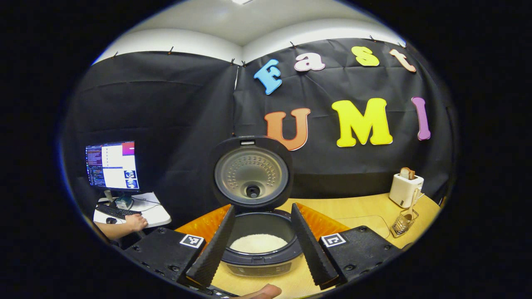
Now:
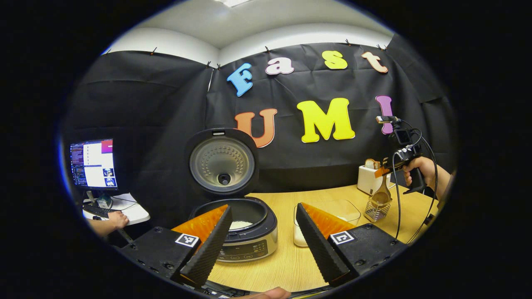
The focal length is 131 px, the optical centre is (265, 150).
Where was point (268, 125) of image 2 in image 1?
[301, 126]
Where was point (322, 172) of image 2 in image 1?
[356, 180]
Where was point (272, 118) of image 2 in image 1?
[305, 119]
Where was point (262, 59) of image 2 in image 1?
[289, 55]
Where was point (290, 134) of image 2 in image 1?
[324, 136]
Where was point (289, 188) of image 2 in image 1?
[320, 195]
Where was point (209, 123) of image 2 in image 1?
[238, 123]
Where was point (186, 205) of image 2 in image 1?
[211, 206]
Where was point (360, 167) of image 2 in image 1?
[395, 176]
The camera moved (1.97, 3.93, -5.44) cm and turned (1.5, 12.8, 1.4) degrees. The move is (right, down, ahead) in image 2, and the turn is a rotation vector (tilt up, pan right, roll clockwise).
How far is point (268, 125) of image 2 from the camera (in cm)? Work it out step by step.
In image 1: (301, 126)
Lens distortion: small
Without the rotation = (301, 126) rotated by (-1.5, -12.8, -1.4) degrees = (270, 130)
Disparity in y = 130 − 125 = 5 px, too small to triangulate
Depth ≈ 84.5 cm
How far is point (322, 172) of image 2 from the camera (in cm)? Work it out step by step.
In image 1: (356, 180)
Lens distortion: too large to triangulate
Depth ≈ 74.1 cm
